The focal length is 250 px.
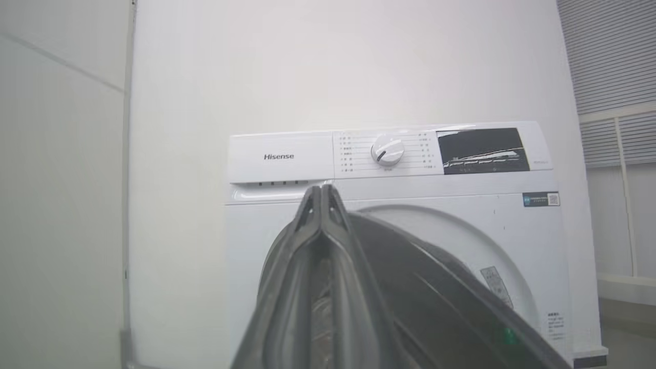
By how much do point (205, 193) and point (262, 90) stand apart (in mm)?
482

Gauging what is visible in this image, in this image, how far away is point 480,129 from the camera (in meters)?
0.46

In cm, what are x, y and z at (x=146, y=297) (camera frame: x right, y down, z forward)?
(-75.1, 50.4, 103.2)

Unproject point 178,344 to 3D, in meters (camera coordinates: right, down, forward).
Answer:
(-0.612, 0.696, 1.022)

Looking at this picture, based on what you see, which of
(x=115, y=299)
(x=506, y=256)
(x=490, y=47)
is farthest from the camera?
(x=115, y=299)

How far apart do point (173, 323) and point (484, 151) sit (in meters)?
1.26

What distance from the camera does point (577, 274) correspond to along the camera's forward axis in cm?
96.6

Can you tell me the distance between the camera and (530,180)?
45.1 cm

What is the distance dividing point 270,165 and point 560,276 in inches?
21.89

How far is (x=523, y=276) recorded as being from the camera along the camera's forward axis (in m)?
0.44

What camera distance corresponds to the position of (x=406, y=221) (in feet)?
1.51

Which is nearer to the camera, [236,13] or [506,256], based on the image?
[506,256]

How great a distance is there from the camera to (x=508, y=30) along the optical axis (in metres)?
0.82

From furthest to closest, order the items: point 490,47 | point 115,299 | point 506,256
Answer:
point 115,299 > point 490,47 > point 506,256

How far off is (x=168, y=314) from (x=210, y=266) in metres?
0.28

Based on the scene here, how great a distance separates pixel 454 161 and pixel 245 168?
0.38 metres

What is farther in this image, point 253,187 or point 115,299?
point 115,299

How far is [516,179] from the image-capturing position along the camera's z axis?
0.45 m

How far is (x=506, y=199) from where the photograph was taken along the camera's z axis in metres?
0.45

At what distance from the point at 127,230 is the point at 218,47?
2.789ft

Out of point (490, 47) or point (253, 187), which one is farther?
point (490, 47)

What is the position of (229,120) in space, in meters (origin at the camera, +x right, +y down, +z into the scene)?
(-0.394, -0.228, 1.027)

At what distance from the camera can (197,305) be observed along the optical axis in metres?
1.03
